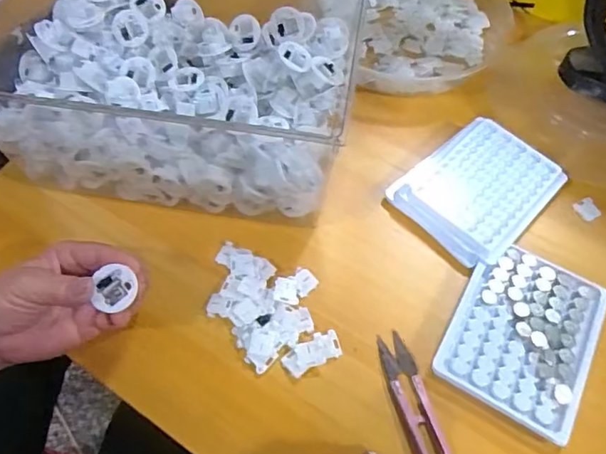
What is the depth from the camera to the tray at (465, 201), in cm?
46.9
